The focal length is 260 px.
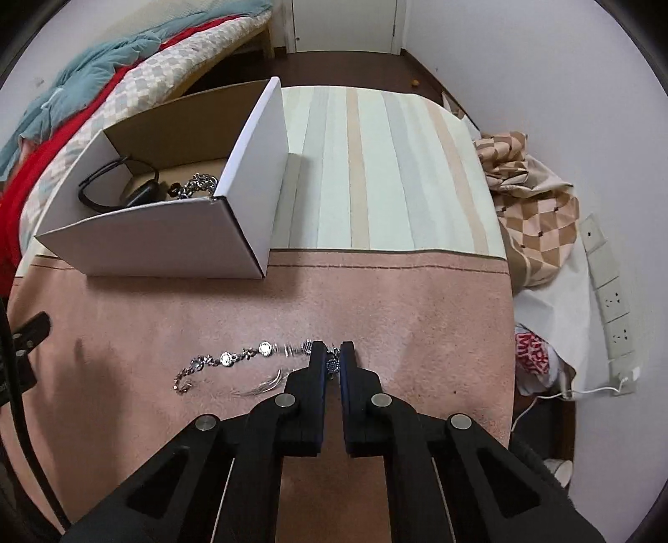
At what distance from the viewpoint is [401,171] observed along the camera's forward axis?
18.5 cm

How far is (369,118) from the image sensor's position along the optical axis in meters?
0.213

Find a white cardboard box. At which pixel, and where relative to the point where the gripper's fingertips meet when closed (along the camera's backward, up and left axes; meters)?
(167,238), offset (0.024, 0.059, 0.080)

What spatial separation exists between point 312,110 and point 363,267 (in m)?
0.189

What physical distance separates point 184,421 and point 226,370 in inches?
1.66

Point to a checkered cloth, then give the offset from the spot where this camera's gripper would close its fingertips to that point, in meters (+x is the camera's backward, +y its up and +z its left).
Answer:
(539, 217), offset (-0.314, 0.193, -0.485)

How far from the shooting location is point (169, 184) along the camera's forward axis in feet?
0.601

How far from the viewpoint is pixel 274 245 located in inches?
6.23

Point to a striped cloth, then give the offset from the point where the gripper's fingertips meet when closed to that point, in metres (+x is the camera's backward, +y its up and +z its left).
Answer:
(376, 167), offset (-0.057, 0.129, -0.034)

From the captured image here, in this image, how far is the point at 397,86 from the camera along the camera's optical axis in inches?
44.96

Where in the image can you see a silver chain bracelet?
(234, 359)

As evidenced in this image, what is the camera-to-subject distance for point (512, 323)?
13.7 cm

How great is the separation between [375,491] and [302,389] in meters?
0.078

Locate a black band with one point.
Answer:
(105, 188)

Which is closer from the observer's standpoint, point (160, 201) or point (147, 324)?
point (147, 324)

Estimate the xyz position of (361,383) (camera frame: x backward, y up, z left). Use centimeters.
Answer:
(-9.2, -3.8, -1.1)

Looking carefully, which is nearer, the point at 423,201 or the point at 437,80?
the point at 423,201

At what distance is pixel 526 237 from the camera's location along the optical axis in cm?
45.2

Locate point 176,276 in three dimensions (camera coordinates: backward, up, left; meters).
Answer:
(-0.146, 0.005, 0.101)

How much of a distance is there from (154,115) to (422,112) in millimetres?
254

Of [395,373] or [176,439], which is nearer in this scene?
[176,439]

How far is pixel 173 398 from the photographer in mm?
118
